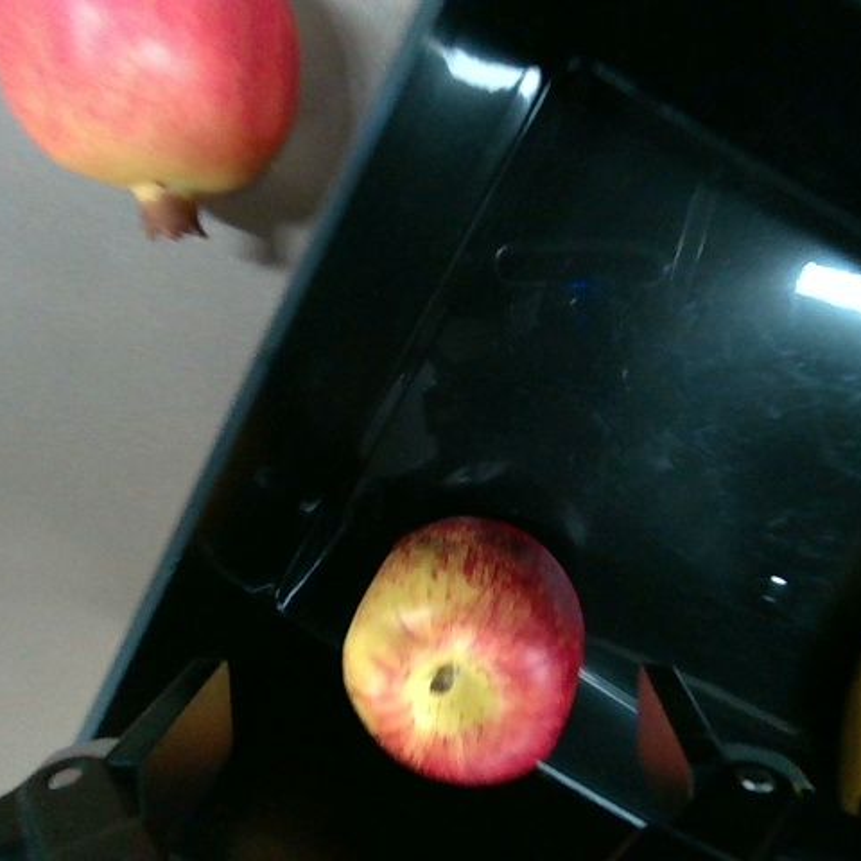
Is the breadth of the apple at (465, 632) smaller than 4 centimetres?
No
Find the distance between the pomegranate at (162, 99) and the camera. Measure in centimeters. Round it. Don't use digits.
Seventeen centimetres
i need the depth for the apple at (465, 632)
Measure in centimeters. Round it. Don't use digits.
Eighteen centimetres
